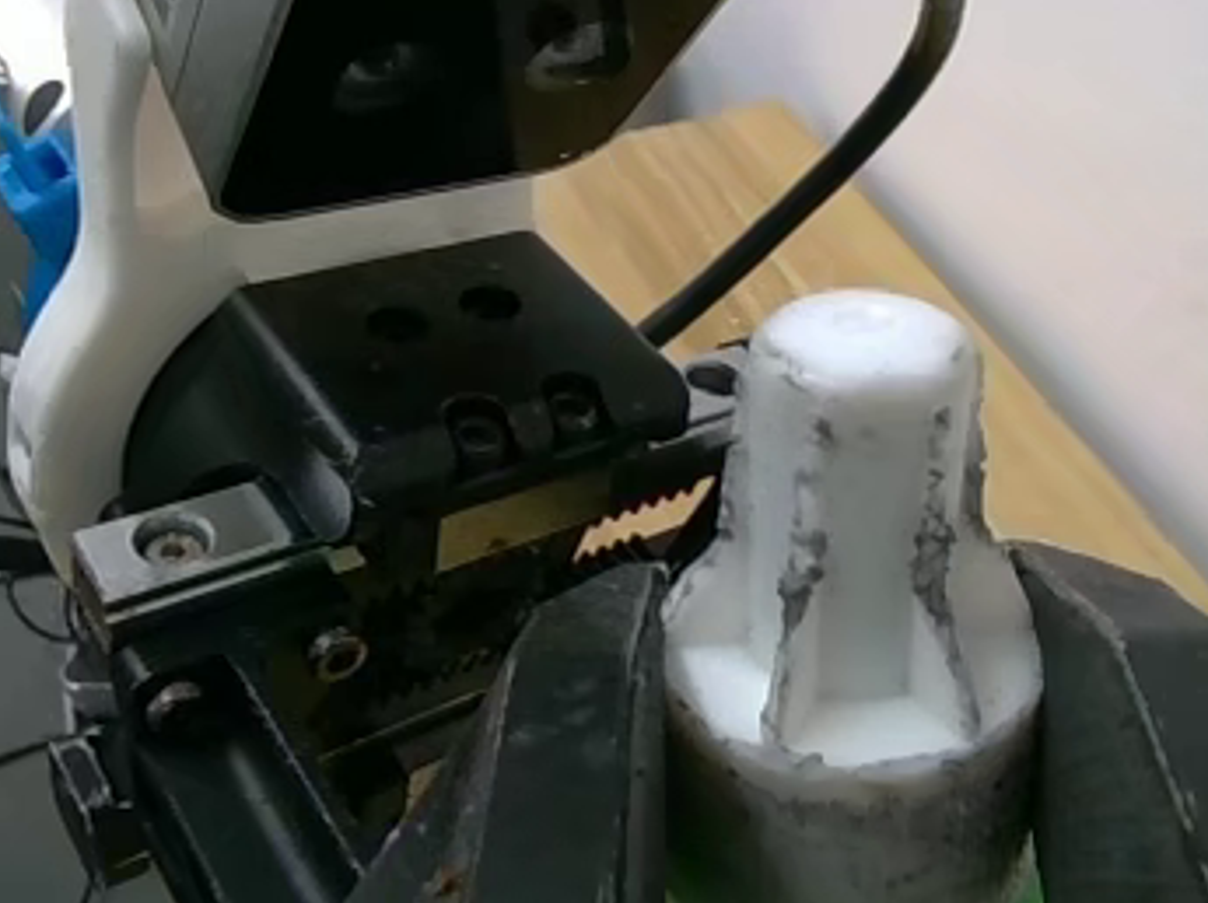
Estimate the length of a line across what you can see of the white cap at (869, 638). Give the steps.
Physical size ≈ 2.3 cm
Endpoints: (667, 638), (1034, 638)
Size in the image = 1034 − 667 = 367 px
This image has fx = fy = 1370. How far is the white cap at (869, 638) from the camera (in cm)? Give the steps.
Distance from the camera = focal length × physical size / size in the image = 1370 × 2.3 / 367 = 8.6 cm
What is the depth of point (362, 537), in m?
0.115
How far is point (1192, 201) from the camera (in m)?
0.381
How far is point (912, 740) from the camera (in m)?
0.081
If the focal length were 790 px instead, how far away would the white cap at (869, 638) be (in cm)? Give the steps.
Distance from the camera = focal length × physical size / size in the image = 790 × 2.3 / 367 = 5.0 cm
